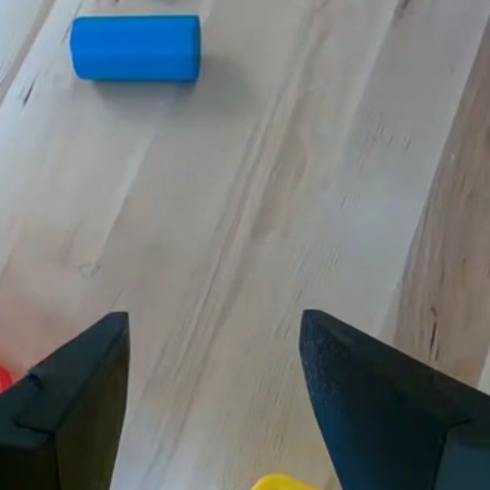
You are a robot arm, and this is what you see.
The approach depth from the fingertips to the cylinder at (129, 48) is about 0.156 metres.
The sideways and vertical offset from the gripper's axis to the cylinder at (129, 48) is 0.033 metres left and 0.069 metres up.
